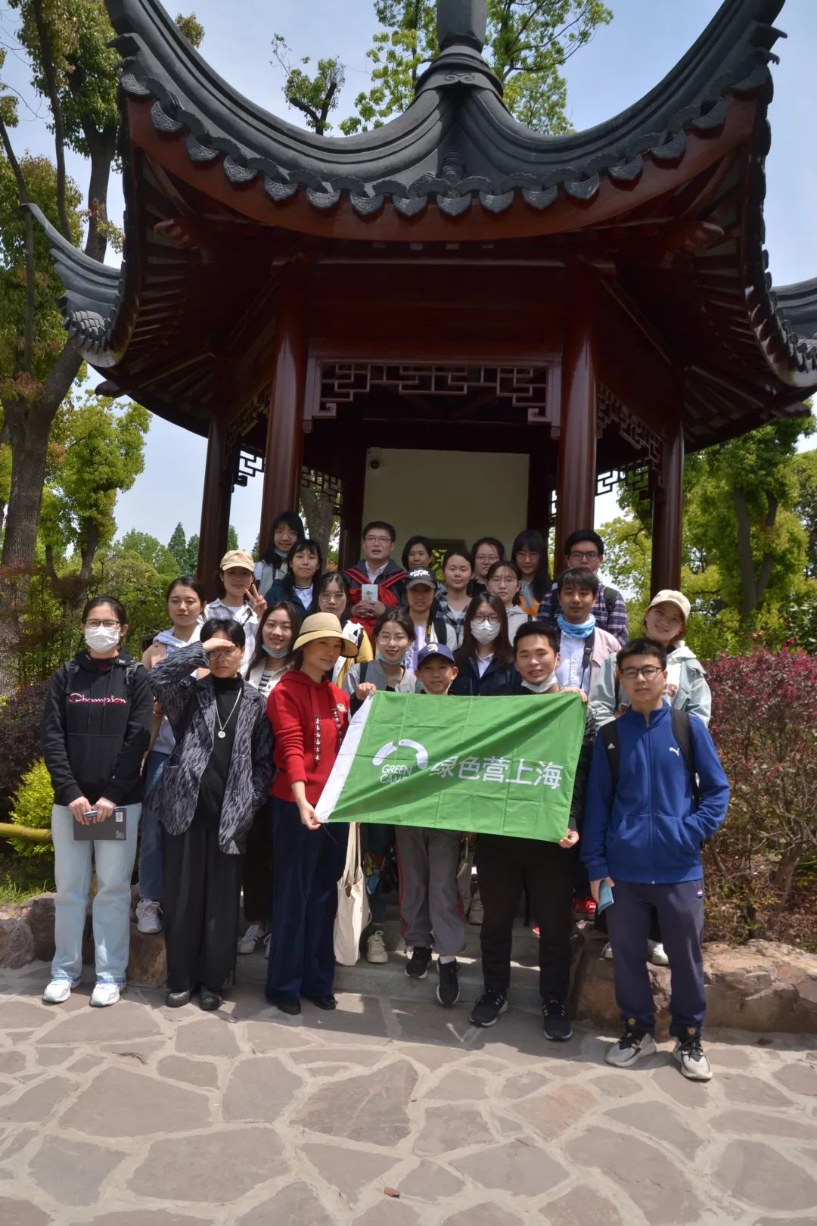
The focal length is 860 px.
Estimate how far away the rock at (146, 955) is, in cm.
457.8
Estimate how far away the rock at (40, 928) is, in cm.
496.9
